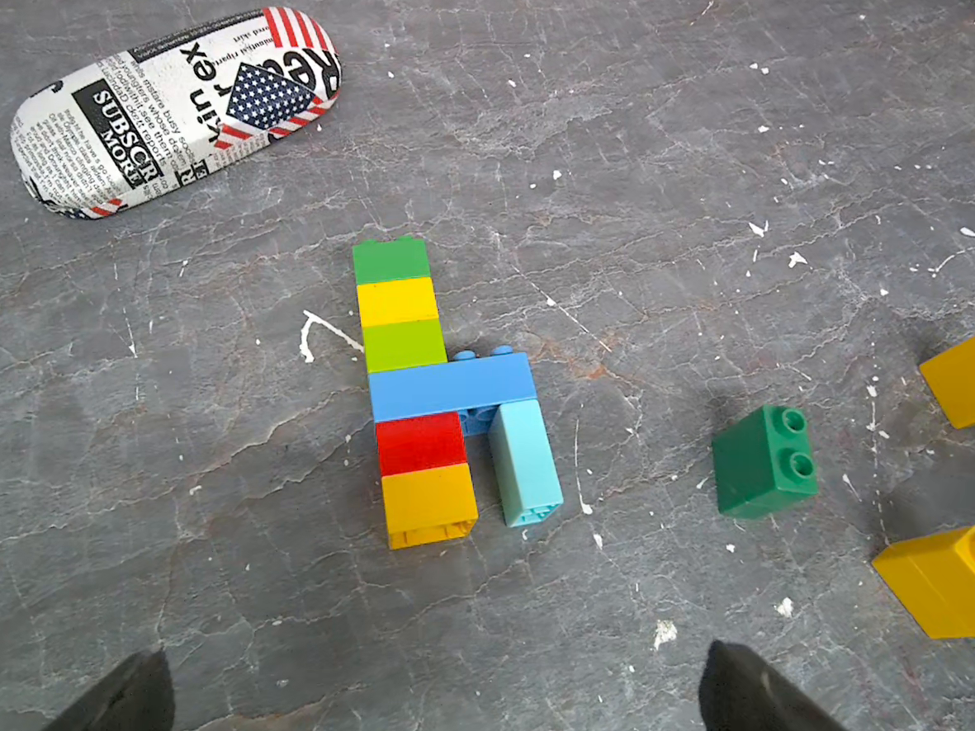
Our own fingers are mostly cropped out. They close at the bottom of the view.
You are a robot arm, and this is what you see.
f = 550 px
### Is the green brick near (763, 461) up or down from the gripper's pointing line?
Shift down.

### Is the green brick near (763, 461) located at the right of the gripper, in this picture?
Yep

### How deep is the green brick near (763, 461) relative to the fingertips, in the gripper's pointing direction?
Close to 10.8 cm.

